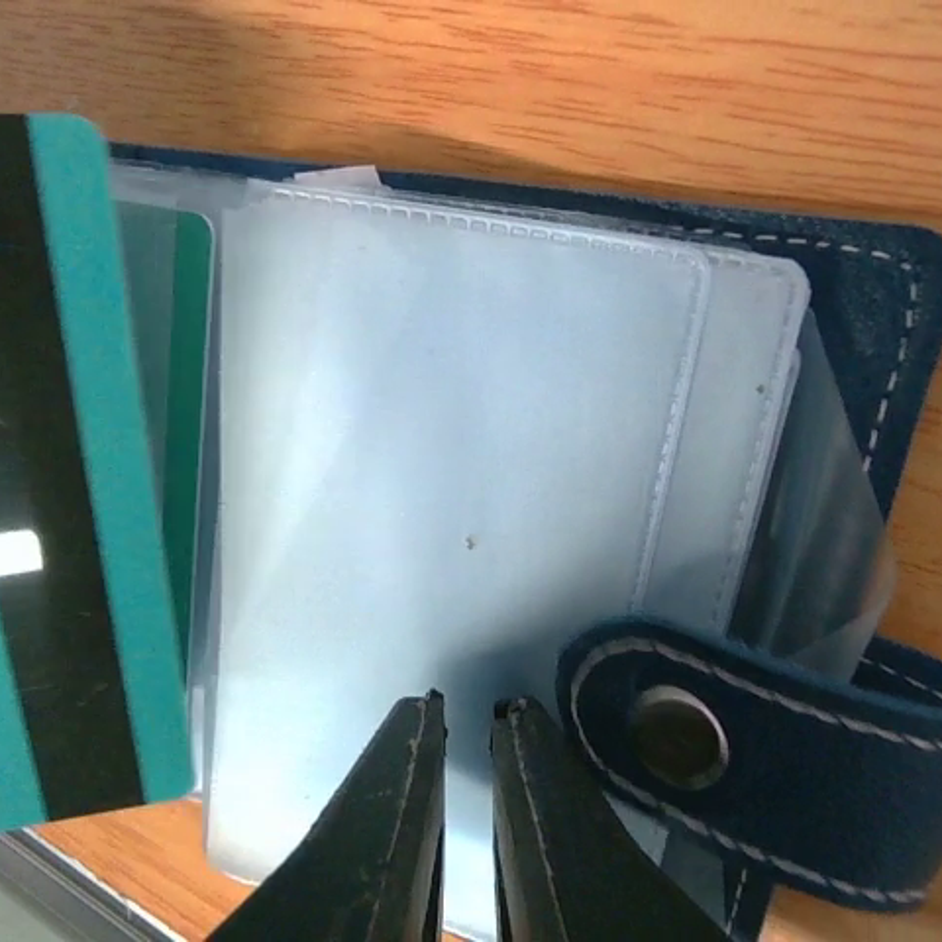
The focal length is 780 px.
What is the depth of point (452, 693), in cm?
9.2
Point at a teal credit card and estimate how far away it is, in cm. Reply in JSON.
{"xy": [12, 687], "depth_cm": 9.1}
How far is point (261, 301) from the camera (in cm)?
9.3
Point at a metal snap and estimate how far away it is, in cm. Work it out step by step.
Pixel: (680, 744)
Endpoints: (638, 698), (718, 778)
Size in pixels = √((718 − 638)² + (778 − 698)²) = 113 px
Actual size ≈ 1.0 cm
Distance = focal length × actual size / size in pixels = 780 × 1.0 / 113 = 6.9 cm
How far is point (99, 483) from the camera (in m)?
0.087
